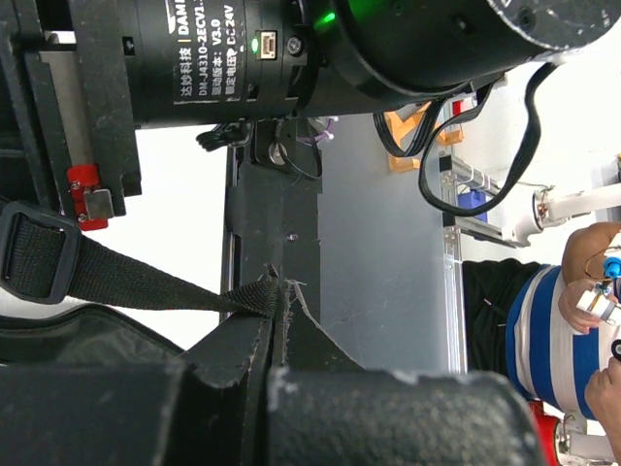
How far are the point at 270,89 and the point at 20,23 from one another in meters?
0.070

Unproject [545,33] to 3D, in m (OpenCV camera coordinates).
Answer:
(0.049, -0.042, 0.089)

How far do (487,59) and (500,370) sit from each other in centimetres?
107.1

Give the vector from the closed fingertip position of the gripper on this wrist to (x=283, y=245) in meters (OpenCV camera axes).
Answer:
(-0.023, -0.003, 0.380)

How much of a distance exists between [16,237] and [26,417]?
0.101m

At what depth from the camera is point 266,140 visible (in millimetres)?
521

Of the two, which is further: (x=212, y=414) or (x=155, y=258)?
(x=155, y=258)

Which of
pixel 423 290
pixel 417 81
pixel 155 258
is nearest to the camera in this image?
pixel 417 81

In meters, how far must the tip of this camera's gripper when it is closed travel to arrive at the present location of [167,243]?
0.294

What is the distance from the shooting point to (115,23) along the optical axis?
102mm

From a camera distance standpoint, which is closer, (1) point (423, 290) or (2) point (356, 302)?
(2) point (356, 302)

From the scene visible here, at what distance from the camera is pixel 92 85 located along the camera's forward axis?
105mm

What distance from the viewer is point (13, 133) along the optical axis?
119 mm

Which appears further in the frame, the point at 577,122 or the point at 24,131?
the point at 577,122

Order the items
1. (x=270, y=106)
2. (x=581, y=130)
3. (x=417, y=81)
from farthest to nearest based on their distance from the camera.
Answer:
(x=581, y=130) > (x=270, y=106) > (x=417, y=81)

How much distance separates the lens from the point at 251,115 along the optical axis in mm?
147

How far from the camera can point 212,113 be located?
0.139 metres

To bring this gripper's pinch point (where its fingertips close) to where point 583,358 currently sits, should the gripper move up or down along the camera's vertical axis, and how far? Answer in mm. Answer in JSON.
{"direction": "down", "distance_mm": 243}

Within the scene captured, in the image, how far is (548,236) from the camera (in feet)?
3.999

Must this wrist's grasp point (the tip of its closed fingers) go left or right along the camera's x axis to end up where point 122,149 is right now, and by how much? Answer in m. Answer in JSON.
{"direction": "left", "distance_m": 0.042}

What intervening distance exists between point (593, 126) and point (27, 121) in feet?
8.364

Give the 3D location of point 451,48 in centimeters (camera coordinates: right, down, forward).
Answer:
(3.2, -4.3, 9.8)

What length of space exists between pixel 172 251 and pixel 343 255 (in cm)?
27.2

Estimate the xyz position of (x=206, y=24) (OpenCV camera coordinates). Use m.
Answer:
(-0.031, -0.061, 0.122)

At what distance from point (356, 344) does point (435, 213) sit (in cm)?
36.2

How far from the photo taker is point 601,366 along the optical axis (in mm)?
864

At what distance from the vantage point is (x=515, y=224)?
1055 millimetres
